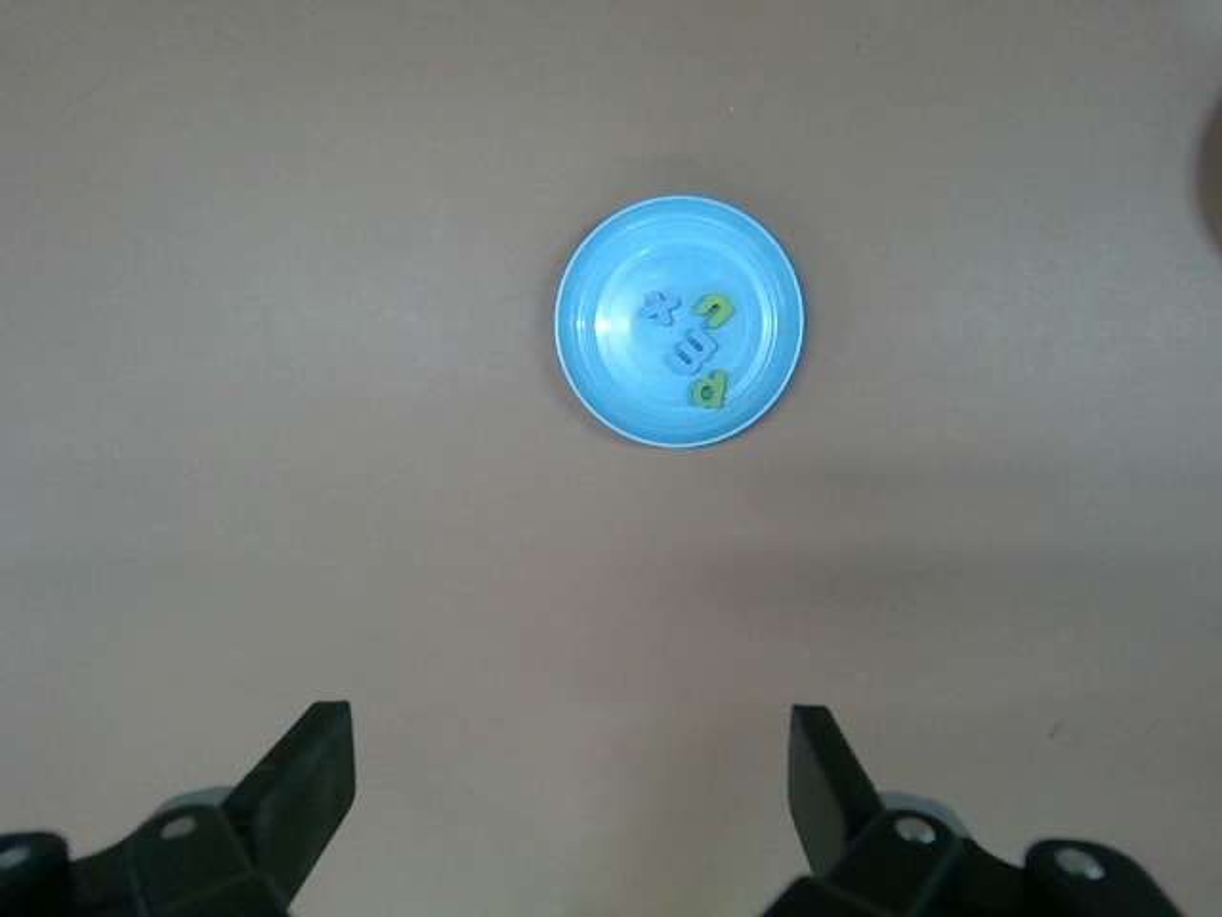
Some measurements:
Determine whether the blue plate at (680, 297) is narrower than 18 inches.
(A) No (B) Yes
B

